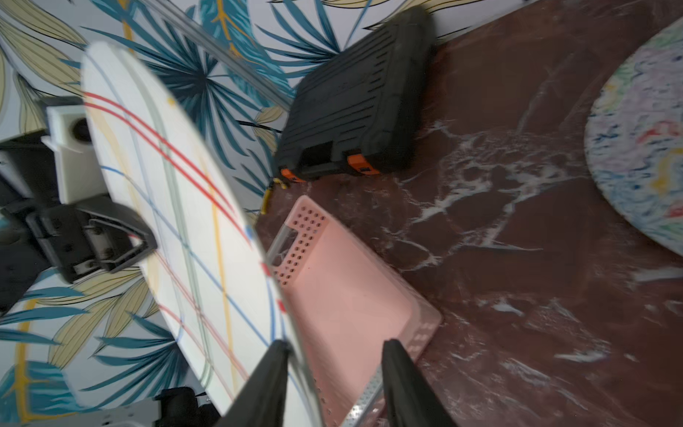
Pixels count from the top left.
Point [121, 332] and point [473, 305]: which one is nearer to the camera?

point [473, 305]

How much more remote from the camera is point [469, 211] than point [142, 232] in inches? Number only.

5.2

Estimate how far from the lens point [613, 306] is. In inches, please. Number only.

8.6

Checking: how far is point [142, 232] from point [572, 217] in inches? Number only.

15.5

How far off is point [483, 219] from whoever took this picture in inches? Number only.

12.2

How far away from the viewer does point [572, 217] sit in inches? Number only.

10.0

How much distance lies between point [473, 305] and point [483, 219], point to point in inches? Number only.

3.8

